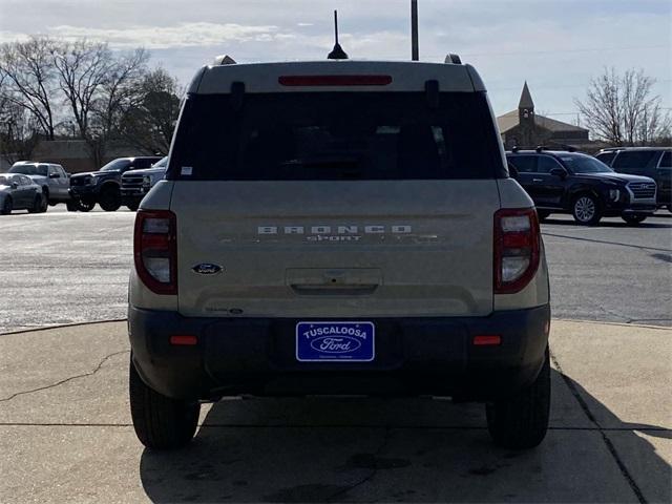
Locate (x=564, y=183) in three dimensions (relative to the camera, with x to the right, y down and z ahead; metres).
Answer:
(5.30, -1.60, 21.27)

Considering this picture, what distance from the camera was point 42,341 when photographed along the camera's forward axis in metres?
7.83

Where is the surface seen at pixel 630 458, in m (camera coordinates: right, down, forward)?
(1.56, 1.09, 4.85)

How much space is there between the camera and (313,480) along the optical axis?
459 cm

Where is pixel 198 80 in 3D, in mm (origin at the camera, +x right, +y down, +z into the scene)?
(-675, -845, 4512)

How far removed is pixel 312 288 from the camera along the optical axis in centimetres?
419

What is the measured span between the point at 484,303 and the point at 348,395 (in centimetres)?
77

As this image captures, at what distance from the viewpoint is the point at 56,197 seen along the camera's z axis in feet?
116

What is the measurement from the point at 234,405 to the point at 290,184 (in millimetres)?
2270

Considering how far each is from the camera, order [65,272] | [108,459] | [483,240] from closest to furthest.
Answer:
[483,240] < [108,459] < [65,272]

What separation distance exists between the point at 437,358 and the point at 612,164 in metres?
22.3

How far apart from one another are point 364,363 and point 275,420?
65.3 inches

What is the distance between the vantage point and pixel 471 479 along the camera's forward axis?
4.59m

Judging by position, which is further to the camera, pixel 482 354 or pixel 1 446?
pixel 1 446

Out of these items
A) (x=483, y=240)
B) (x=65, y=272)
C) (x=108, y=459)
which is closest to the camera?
(x=483, y=240)

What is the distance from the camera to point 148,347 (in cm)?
425

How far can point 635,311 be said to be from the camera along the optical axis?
30.7 feet

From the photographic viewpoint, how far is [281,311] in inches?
164

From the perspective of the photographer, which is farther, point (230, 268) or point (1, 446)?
point (1, 446)

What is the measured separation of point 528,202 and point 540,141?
7228cm

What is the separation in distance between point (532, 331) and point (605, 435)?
4.43 feet

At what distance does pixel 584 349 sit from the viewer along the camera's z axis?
24.4ft
